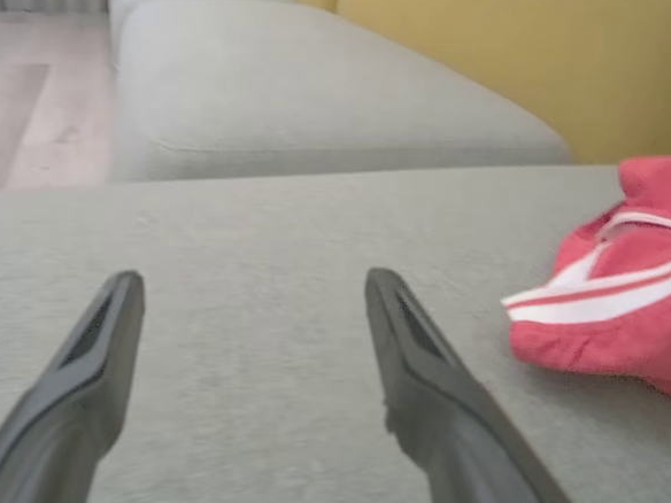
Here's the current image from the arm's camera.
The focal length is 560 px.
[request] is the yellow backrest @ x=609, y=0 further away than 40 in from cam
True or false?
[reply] False.
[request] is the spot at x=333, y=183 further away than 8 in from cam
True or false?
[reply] True.
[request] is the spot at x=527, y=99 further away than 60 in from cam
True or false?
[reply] False.
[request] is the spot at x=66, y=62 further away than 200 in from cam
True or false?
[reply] False.
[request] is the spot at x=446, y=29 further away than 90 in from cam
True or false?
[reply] False.
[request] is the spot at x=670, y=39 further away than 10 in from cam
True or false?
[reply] True.
